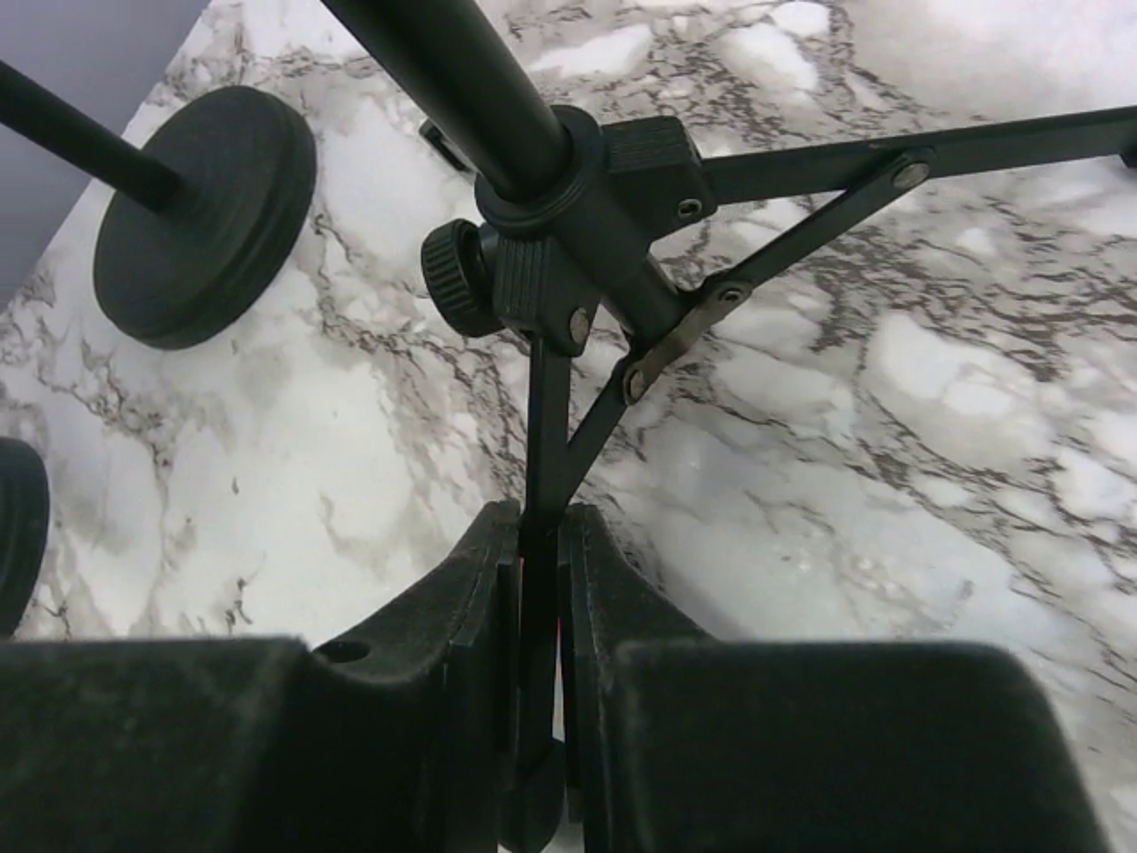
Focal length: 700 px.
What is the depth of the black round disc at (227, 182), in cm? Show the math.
Physical size ≈ 10.5 cm
Edges: (134, 336), (278, 99)
Apparent size = √((278 − 134)² + (336 − 99)²) = 277 px
Depth = focal length × physical size ÷ apparent size = 700 × 10.5 ÷ 277 = 26.5 cm
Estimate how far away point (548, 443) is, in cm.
12.4
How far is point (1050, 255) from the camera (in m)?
0.14
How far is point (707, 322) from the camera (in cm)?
14.4
